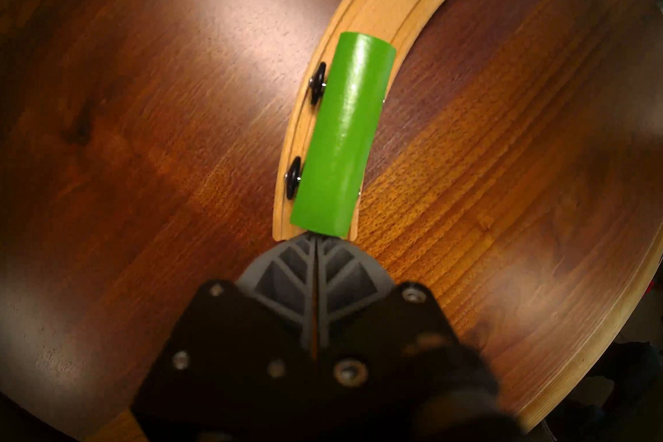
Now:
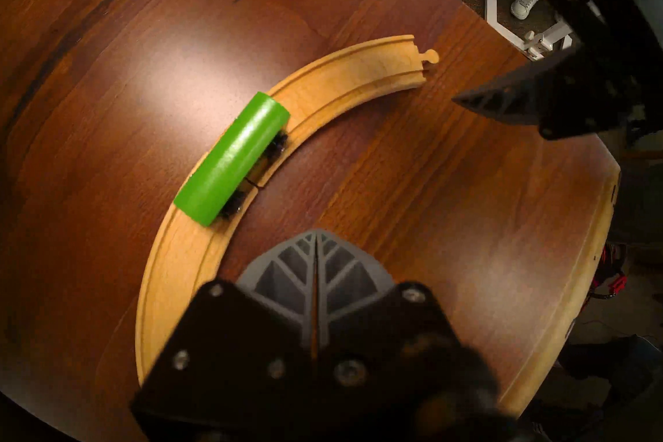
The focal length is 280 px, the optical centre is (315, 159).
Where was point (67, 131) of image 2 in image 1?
out of view
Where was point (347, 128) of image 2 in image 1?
out of view
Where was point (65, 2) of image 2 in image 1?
out of view
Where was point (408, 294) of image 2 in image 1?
on the gripper
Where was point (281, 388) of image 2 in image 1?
on the gripper
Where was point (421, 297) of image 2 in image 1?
on the gripper
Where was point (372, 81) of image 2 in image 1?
out of view
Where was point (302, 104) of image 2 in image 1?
out of view
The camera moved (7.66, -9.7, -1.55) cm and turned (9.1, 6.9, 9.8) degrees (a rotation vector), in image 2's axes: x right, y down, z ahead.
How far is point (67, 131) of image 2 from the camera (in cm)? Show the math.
In image 1: out of view, so can't triangulate
Estimated depth ~ 16.3 cm
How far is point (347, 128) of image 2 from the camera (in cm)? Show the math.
In image 1: out of view, so can't triangulate
Estimated depth ~ 19.8 cm
